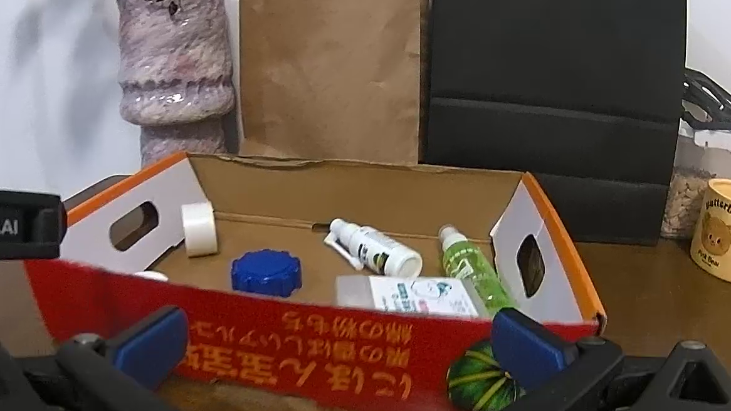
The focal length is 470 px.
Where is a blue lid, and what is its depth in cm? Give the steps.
Position in the image: (266, 273)
Edge pixels: (230, 270), (301, 275)
Span in the image = √((301 − 230)² + (275 − 270)²) = 71 px
True span ≈ 5.3 cm
Distance from the camera = focal length × true span ÷ span in the image = 470 × 5.3 ÷ 71 = 35.1 cm
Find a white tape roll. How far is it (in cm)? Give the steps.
Position in the image: (200, 229)
Edge pixels: (196, 202), (202, 256)
Span in the image = √((202 − 196)² + (256 − 202)²) = 54 px
True span ≈ 4.6 cm
Distance from the camera = focal length × true span ÷ span in the image = 470 × 4.6 ÷ 54 = 40.0 cm
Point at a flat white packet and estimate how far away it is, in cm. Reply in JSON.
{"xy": [412, 297], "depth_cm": 25.5}
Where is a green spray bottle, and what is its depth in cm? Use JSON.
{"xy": [469, 265], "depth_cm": 31.5}
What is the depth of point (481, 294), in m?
0.276
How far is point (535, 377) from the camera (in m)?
0.101
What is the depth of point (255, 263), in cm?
34.5
